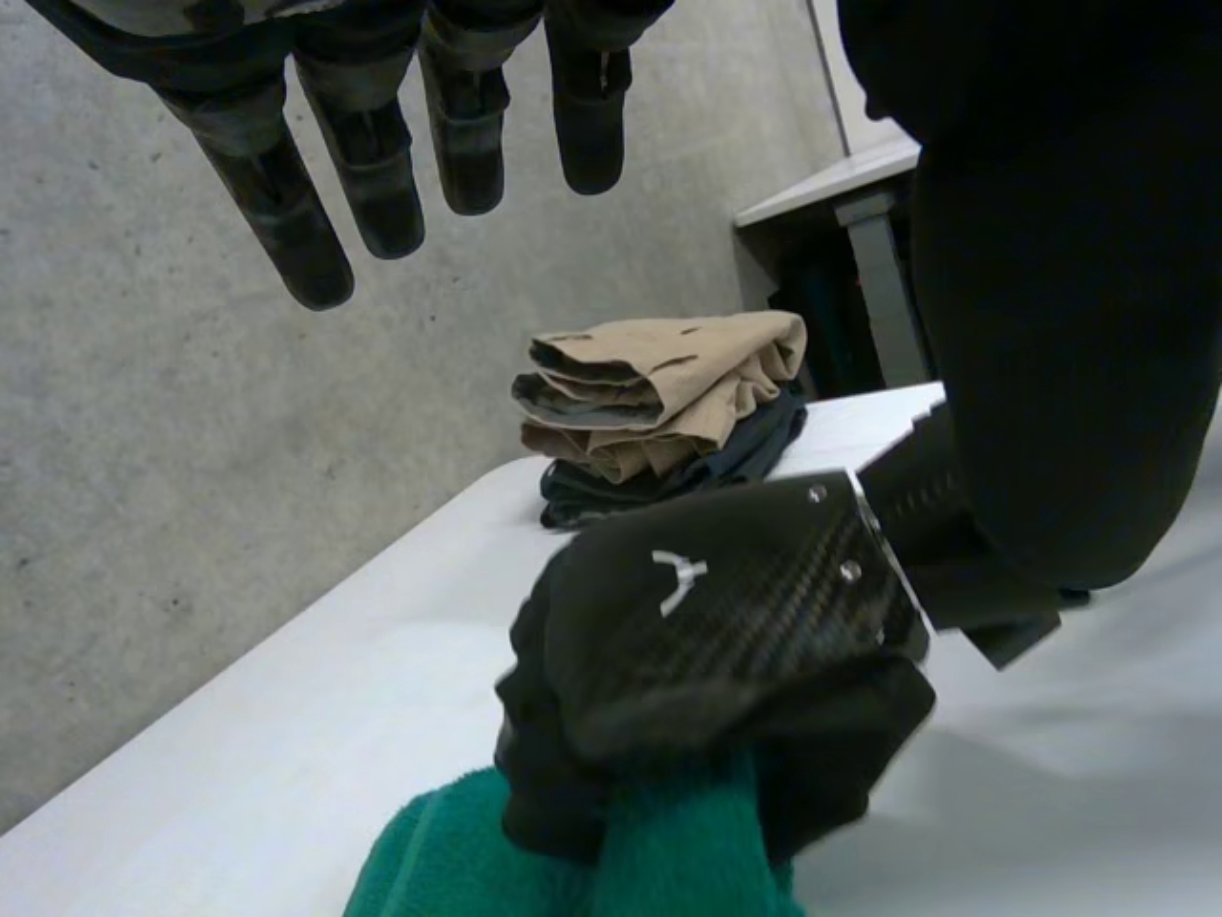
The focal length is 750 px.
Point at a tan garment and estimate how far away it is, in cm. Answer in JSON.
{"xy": [613, 405], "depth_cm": 60.2}
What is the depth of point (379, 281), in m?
0.889
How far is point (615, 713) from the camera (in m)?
0.184
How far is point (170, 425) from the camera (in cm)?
67.8
